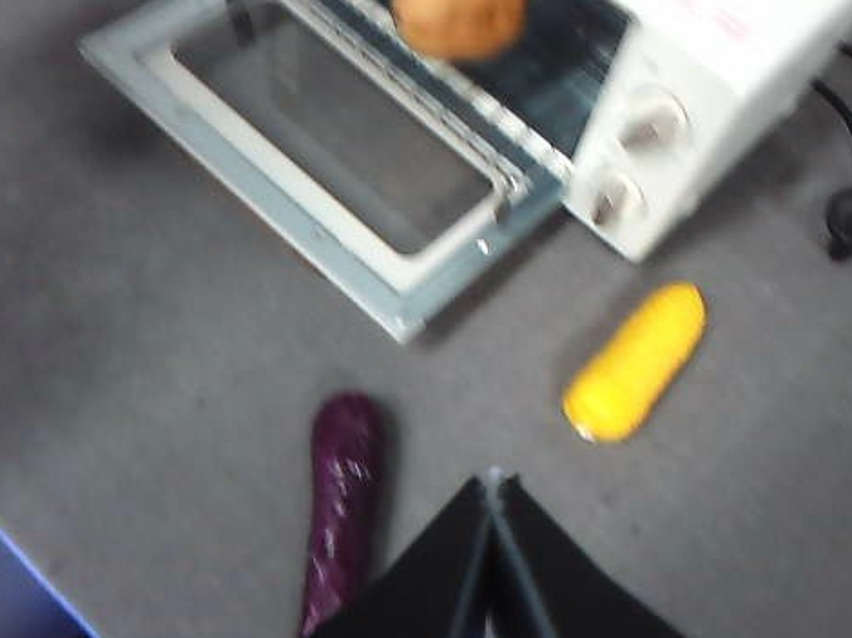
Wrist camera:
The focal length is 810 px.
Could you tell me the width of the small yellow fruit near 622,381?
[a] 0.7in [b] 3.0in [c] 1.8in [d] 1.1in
c
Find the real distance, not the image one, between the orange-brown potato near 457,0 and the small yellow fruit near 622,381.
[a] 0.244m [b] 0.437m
a
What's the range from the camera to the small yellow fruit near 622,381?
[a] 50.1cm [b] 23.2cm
a
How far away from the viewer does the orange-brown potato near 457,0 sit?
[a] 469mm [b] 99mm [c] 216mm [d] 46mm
a
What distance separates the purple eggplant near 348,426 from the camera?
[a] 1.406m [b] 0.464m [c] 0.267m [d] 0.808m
b
